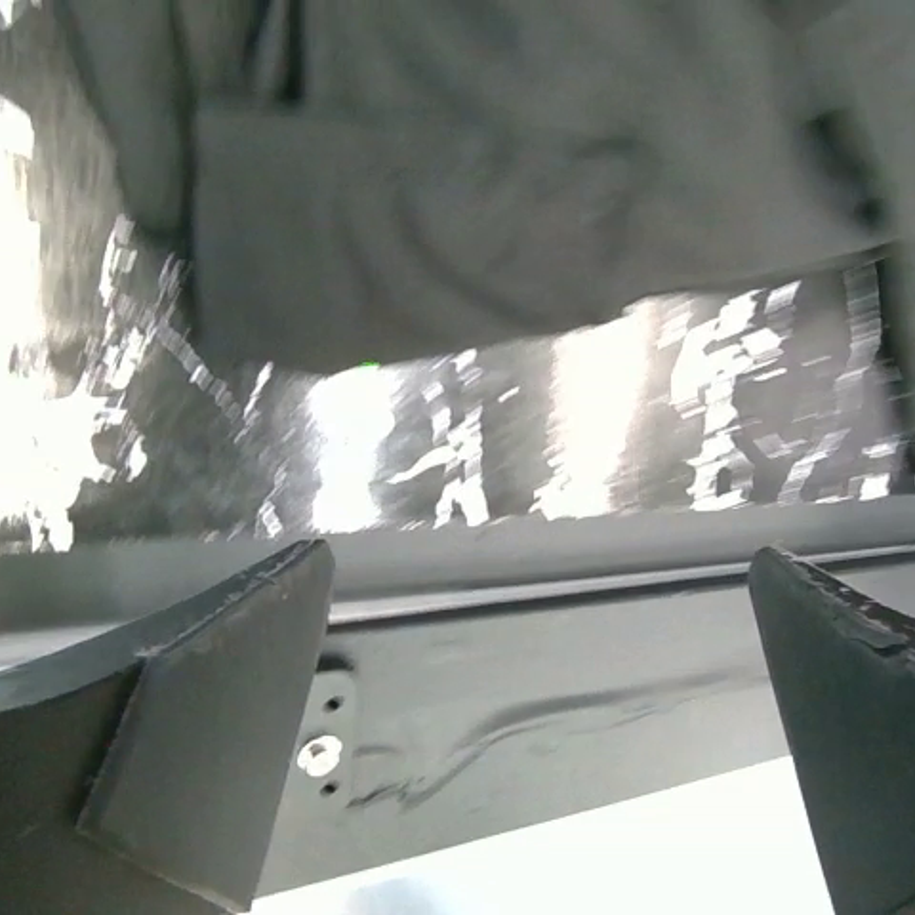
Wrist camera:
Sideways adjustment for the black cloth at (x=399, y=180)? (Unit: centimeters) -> 4.8 centimeters to the left or so.
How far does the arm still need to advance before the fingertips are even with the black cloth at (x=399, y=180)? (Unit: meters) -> Roughly 0.141 meters.
